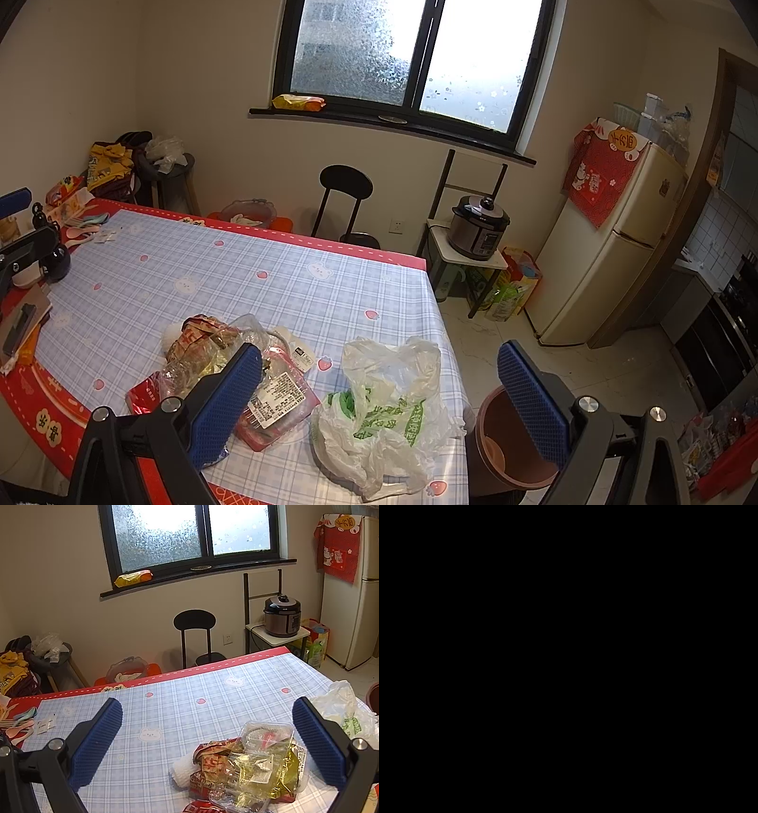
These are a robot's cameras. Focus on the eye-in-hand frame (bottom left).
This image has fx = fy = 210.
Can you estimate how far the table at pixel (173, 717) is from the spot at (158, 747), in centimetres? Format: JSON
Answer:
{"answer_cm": 11.7}
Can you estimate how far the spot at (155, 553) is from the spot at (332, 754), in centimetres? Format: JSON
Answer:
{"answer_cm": 156.1}
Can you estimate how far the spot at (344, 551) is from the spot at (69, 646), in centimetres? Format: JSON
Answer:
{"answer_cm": 219.0}
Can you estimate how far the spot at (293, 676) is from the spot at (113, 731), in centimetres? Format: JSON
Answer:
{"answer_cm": 69.4}
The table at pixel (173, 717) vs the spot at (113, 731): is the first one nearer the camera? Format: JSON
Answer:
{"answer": false}
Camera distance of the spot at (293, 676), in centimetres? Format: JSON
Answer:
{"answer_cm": 67.3}
